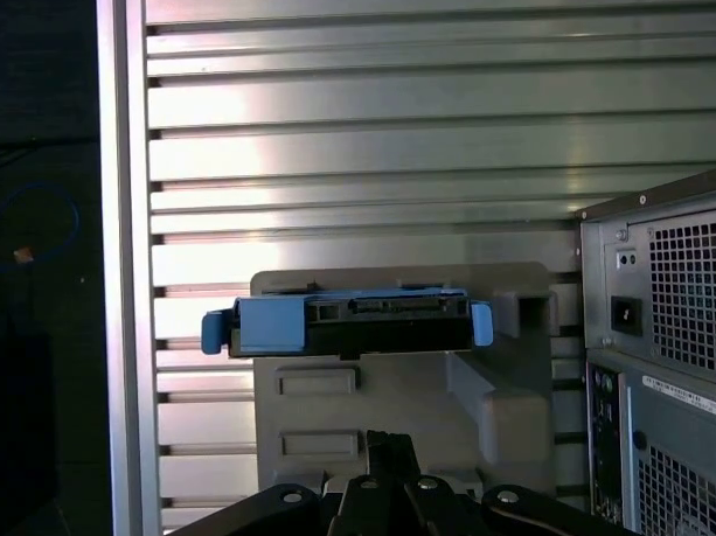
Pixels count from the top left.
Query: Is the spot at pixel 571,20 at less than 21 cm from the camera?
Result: Nope.
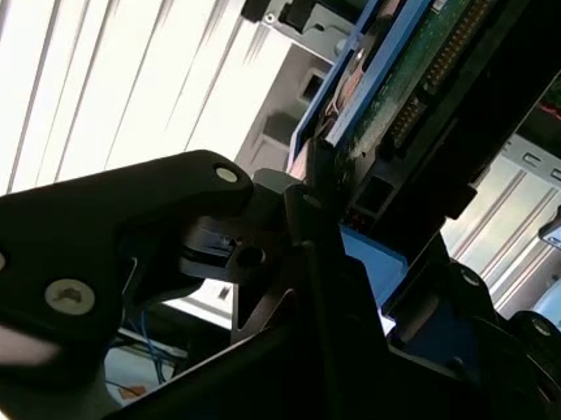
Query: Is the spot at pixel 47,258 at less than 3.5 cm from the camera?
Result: Nope.
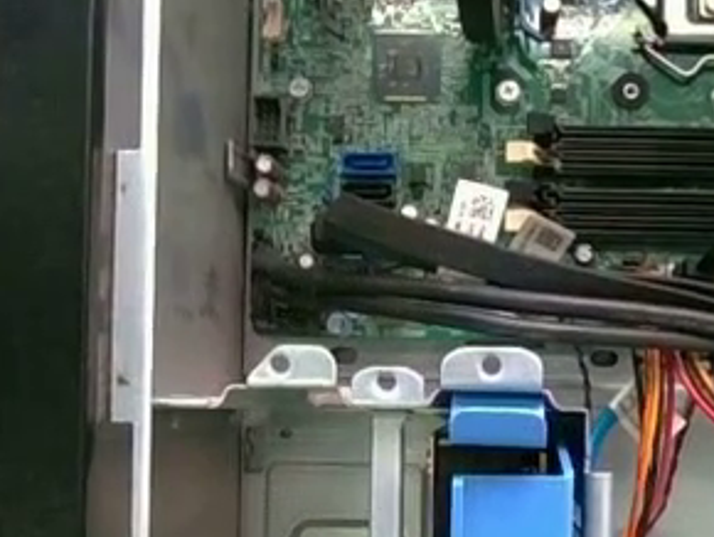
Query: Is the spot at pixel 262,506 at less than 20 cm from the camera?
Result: Nope.
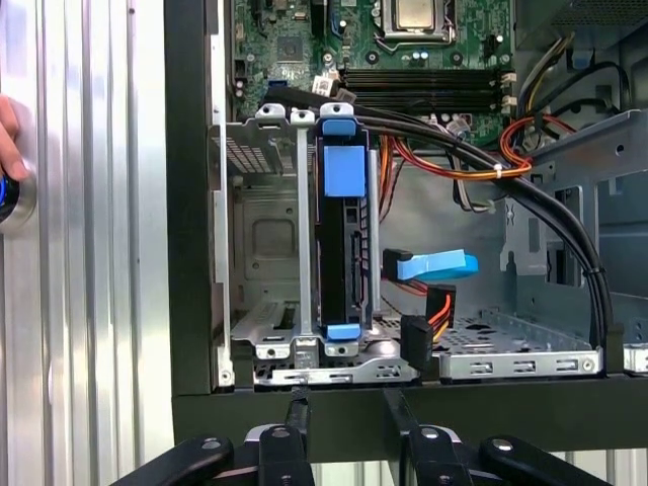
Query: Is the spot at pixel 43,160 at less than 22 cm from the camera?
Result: Nope.
